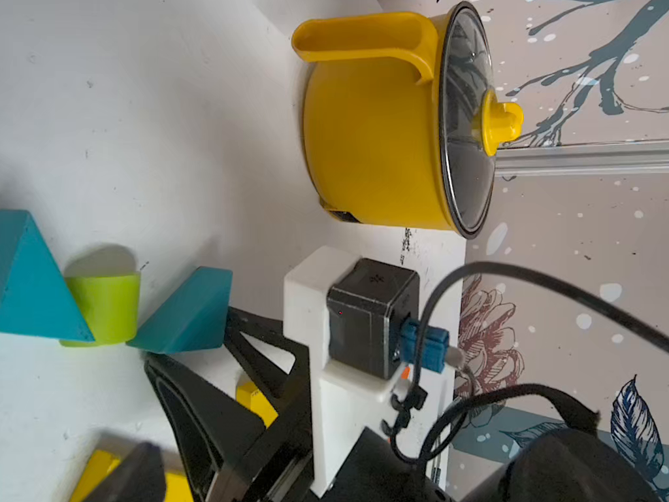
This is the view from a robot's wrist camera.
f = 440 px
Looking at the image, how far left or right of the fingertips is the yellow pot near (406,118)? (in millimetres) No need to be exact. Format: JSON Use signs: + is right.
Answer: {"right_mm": 42}
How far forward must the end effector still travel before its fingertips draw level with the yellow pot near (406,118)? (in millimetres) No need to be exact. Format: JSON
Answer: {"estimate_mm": 232}
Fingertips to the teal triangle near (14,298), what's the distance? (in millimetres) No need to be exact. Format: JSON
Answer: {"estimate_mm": 137}
